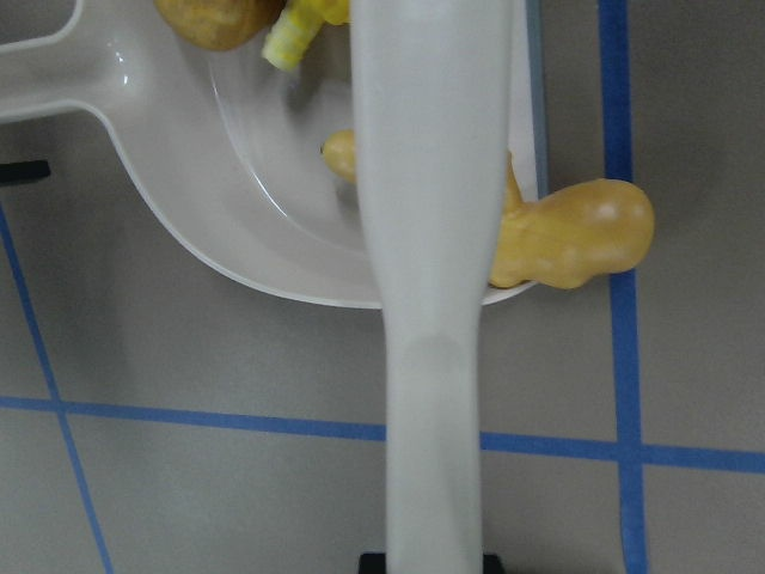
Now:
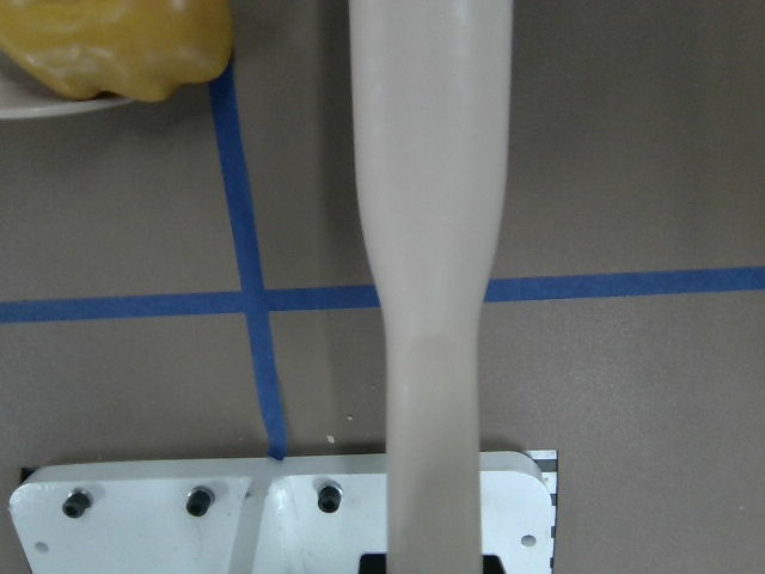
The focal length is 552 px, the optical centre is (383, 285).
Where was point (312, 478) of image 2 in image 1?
out of view
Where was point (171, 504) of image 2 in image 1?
out of view
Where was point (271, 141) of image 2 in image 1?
[665, 311]
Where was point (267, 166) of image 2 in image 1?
[657, 333]
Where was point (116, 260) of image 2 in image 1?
[498, 403]
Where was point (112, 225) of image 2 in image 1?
[499, 374]
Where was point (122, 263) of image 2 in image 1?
[503, 406]
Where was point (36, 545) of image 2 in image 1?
out of view
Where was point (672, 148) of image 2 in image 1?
out of view
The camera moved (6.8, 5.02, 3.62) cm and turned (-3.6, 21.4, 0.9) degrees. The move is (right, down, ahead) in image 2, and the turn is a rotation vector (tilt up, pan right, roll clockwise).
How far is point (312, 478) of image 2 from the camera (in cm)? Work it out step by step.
Match in image 1: out of view, so can't triangulate
Depth ≈ 25.1 cm
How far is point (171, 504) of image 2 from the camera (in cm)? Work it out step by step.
Match in image 1: out of view, so can't triangulate
Depth ≈ 26.1 cm
